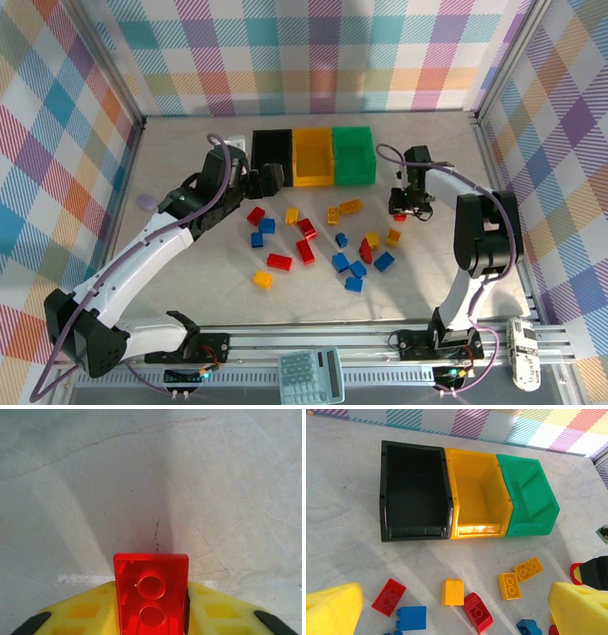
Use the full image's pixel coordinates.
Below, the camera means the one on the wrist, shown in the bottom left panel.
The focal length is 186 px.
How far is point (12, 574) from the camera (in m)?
0.12
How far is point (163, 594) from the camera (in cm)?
8.2
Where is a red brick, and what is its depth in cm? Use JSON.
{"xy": [151, 592], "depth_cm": 8.0}
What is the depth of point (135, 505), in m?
0.10
